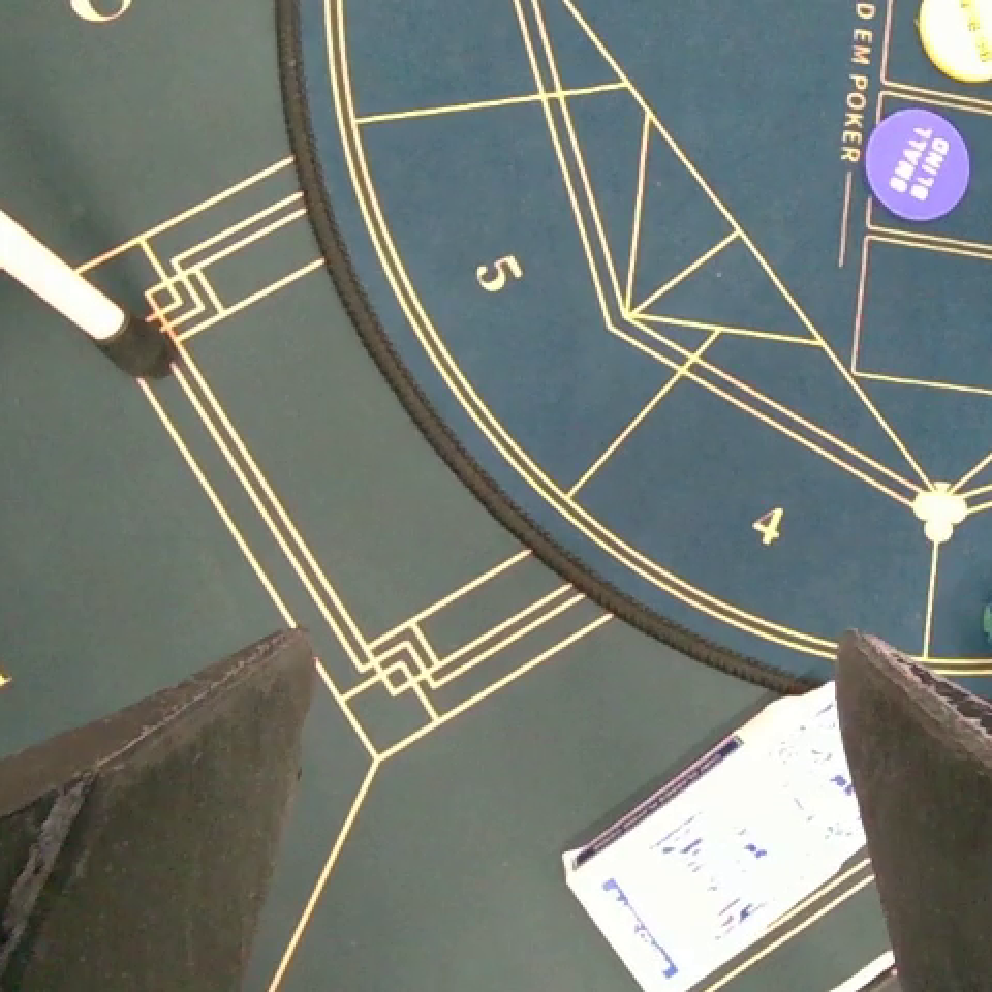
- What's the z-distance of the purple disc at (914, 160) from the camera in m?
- About 0.376 m
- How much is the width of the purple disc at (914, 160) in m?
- About 0.047 m
